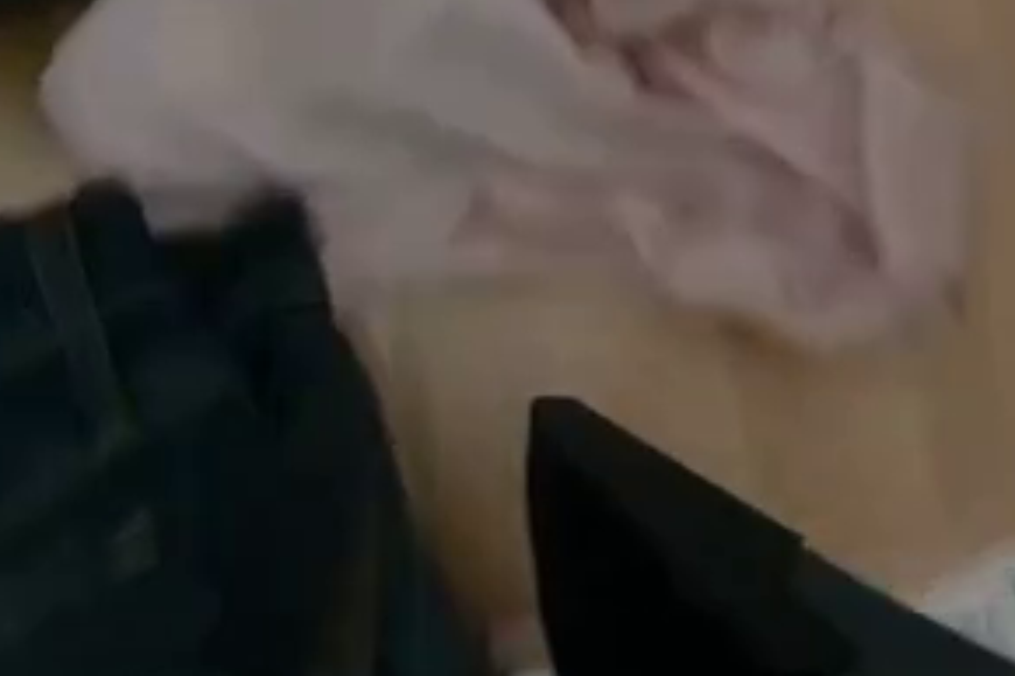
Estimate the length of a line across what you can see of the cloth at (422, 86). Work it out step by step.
Real span ≈ 24.1 cm
Edge pixels: (91, 10), (961, 212)
Span in the image = √((961 - 91)² + (212 - 10)²) = 893 px
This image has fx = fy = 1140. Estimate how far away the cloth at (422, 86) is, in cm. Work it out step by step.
Depth = focal length · real span / span in the image = 1140 · 24.1 / 893 = 30.8 cm
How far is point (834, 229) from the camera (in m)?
0.293
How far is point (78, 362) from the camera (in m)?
0.261
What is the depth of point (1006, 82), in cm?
29.1
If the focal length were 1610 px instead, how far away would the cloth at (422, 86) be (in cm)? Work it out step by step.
Depth = focal length · real span / span in the image = 1610 · 24.1 / 893 = 43.5 cm
